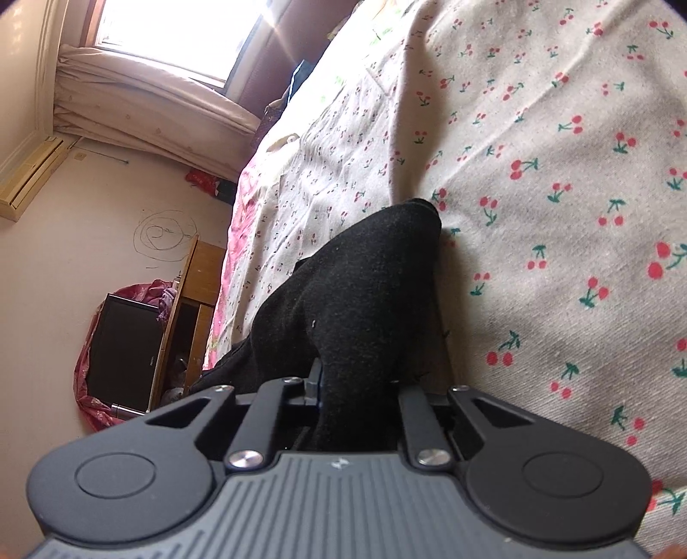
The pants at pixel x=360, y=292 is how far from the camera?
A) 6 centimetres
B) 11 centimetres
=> B) 11 centimetres
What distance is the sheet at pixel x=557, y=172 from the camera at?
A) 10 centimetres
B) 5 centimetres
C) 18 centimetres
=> A) 10 centimetres
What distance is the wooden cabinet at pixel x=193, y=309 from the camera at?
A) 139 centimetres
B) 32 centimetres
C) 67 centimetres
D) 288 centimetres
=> A) 139 centimetres
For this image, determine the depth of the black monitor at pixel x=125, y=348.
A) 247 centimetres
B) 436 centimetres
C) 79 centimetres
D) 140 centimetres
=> D) 140 centimetres
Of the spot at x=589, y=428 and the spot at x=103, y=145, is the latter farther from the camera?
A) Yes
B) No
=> A) Yes
